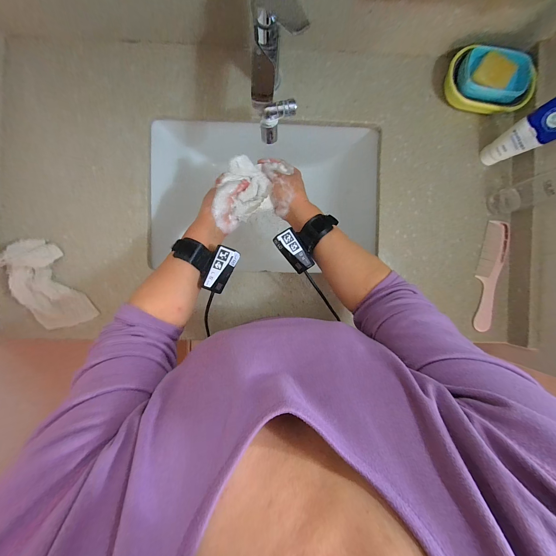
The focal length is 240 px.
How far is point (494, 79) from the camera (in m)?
0.430
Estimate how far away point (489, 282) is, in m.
0.470
